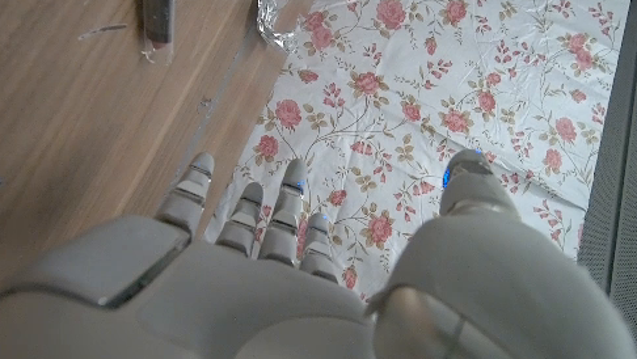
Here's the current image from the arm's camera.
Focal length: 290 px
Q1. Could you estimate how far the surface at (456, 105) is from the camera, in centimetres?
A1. Estimated at 76.4 centimetres.

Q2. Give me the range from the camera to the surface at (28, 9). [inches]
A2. Around 5.1 inches.

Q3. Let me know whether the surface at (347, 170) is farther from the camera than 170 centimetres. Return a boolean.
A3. false

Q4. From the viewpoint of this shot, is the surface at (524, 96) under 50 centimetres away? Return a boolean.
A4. false

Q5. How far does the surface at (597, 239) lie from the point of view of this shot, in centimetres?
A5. Estimated at 137.1 centimetres.

